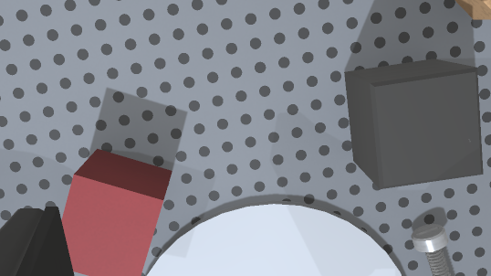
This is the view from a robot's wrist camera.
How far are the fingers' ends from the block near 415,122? 80 mm
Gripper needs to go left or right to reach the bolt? right
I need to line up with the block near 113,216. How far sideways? 45 mm left
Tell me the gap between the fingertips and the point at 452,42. 124 mm
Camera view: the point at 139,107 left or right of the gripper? left
